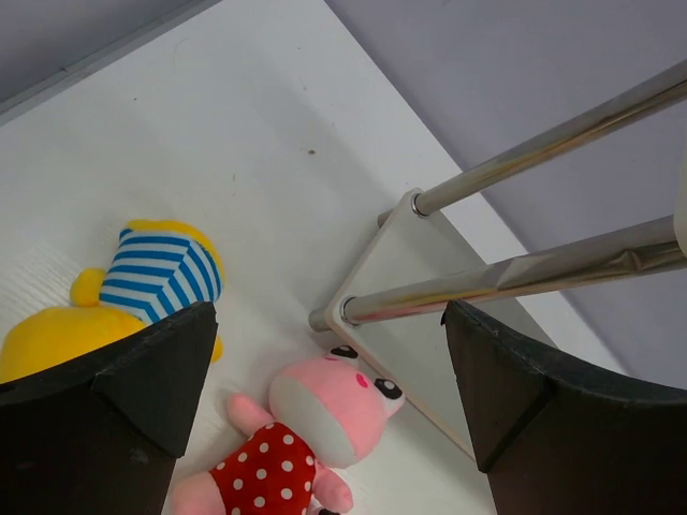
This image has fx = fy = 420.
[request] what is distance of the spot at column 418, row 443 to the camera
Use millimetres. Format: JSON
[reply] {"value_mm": 483}
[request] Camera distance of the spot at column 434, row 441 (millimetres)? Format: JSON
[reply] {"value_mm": 496}
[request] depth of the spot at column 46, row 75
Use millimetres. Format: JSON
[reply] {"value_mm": 357}
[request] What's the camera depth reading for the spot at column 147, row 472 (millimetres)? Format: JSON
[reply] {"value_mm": 100}
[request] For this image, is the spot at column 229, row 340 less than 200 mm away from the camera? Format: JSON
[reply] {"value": false}
